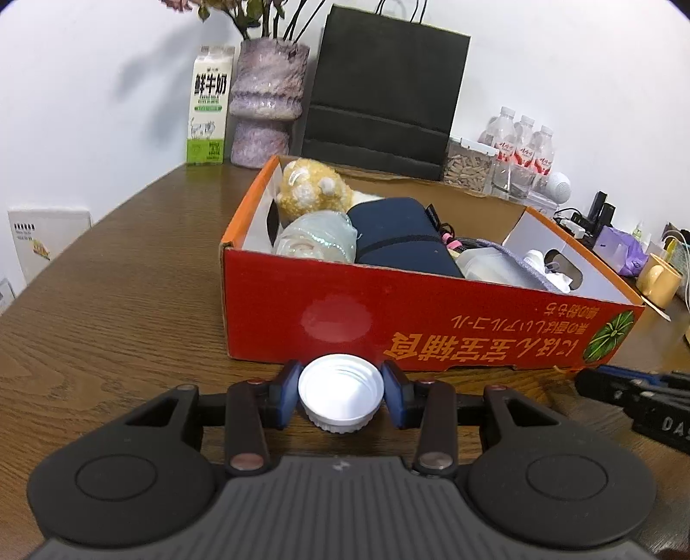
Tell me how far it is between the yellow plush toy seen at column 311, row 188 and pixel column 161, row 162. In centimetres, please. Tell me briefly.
approx 58.6 cm
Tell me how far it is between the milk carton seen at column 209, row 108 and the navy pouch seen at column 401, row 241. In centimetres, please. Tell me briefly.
approx 49.1 cm
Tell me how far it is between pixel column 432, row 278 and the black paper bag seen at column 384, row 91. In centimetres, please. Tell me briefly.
approx 47.7 cm
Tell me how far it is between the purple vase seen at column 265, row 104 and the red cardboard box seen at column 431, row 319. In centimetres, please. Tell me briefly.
approx 48.1 cm
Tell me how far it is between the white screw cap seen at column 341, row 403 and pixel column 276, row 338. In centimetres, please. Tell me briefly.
approx 4.9 cm
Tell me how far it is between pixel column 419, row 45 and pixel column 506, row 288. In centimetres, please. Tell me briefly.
approx 51.0 cm
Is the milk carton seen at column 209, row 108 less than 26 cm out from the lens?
No
